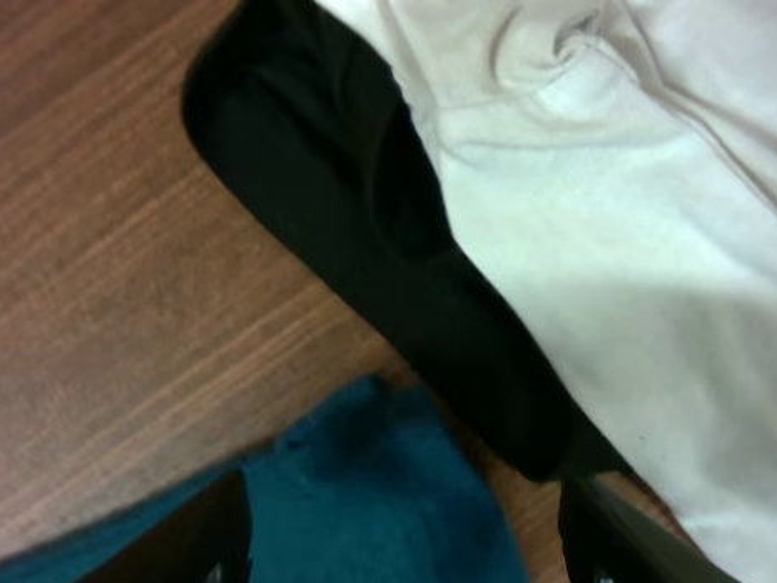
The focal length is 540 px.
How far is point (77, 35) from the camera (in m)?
0.16
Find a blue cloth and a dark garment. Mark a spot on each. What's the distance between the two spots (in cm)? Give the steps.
Blue cloth: at (380, 527), depth ~ 12.1 cm
Dark garment: at (298, 122), depth ~ 12.9 cm
Offset across the image ~ 9.5 cm
Depth offset = 12.9 - 12.1 = 0.8 cm
Total distance = sqrt(offset across the image**2 + depth offset**2) = sqrt(9.5**2 + 0.8**2) = 9.5 cm
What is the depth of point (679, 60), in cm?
10.3
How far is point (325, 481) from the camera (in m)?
0.12
